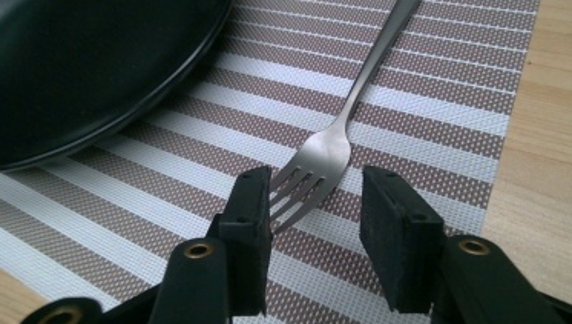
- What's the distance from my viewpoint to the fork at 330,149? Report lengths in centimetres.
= 14.8
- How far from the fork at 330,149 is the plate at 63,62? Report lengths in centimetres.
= 17.7
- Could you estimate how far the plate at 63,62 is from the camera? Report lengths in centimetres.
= 20.7
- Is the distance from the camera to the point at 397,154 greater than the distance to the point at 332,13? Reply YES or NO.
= NO
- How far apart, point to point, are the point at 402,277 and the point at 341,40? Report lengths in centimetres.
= 14.1
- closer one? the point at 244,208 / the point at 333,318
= point at 244,208
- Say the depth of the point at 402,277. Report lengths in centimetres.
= 7.2
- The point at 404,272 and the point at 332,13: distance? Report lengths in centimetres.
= 16.2
